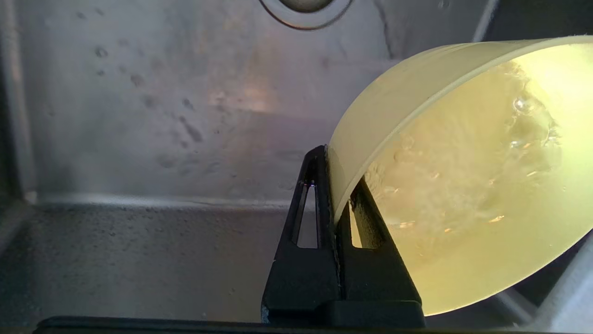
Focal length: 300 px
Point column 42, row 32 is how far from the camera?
Approx. 0.24 m
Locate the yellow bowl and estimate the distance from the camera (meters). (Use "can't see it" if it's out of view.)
column 463, row 185, 0.16 m
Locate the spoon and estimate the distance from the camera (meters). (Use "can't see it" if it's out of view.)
can't see it
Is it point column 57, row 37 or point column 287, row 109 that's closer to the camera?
Point column 57, row 37
